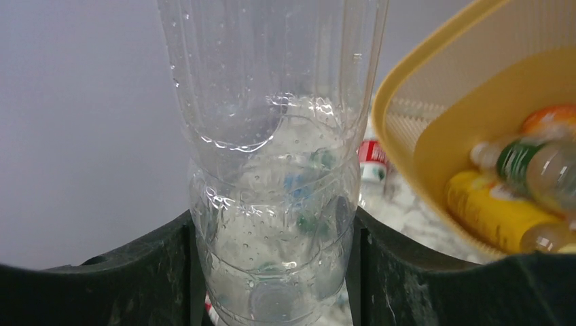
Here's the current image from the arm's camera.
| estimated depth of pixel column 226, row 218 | 11.9 centimeters |
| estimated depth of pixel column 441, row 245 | 47.6 centimeters |
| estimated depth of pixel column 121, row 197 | 75.1 centimeters |
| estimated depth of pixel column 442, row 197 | 39.0 centimeters |
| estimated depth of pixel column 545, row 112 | 36.5 centimeters |
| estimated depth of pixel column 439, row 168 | 39.2 centimeters |
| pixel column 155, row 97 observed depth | 73.3 centimeters |
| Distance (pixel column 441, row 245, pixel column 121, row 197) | 73.3 centimeters |
